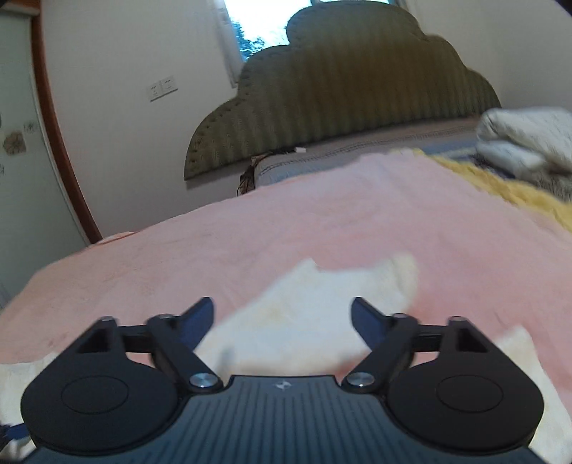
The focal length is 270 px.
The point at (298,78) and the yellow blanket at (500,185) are 44.0 inches apart.
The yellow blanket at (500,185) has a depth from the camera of 14.9 inches.
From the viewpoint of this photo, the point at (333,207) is 16.8 inches away.
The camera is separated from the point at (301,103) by 48.1 inches.
